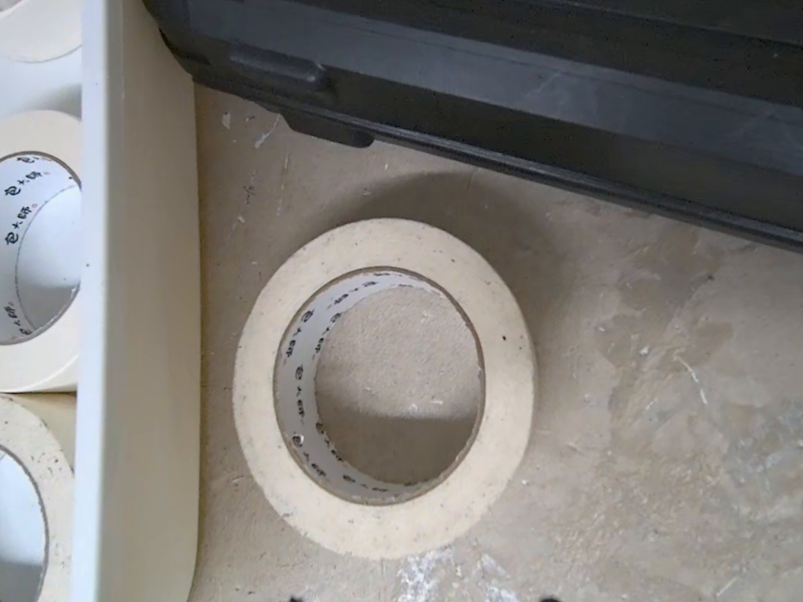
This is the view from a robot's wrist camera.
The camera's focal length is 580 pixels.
the roll located at (365, 516) grasp width	11 centimetres.
the roll located at (365, 516) depth estimate	20 centimetres.
